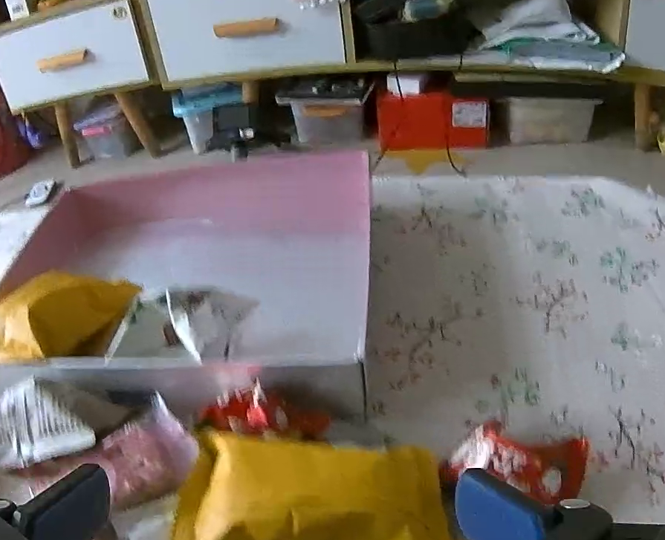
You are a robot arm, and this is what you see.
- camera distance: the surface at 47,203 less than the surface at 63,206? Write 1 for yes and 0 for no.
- 0
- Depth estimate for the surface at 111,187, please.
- 42.1 centimetres
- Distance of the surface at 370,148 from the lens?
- 114.0 centimetres
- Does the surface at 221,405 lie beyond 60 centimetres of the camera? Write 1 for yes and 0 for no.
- 0
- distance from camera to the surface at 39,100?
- 106.6 centimetres
